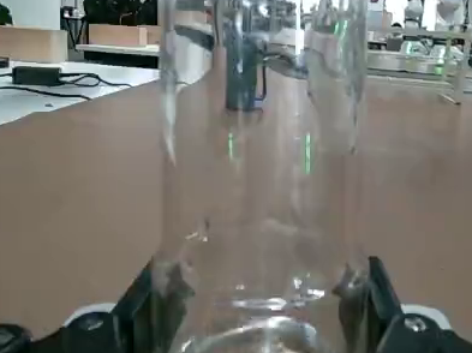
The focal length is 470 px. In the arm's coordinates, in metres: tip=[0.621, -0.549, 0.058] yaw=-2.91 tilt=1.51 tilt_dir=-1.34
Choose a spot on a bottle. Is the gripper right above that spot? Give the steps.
Bottle: at (260, 271)
Spot straight below the gripper: below the image
Gap right in the image ≈ 0.000 m
Gap up in the image ≈ -0.050 m (measured parallel to the ground, though from here the point appears above the landing spot)
Image right, in the arm's axes = (cos(yaw), sin(yaw)) = (cos(-2.91), sin(-2.91)) = (-0.973, -0.230)
Image up, in the arm's axes = (-sin(yaw), cos(yaw)) = (0.230, -0.973)
Move = gap right × image right + gap up × image up = 0.000 × (-0.973, -0.230) + (-0.050) × (0.230, -0.973) = (-0.012, 0.049) m
Goal = tip + move = (0.621, -0.549) + (-0.012, 0.049) = (0.609, -0.500) m
Length of the move = √((-0.012)² + 0.049²) = 0.050 m
Lined up (within 0.02 m)? 0.050 ≥ 0.02, so no
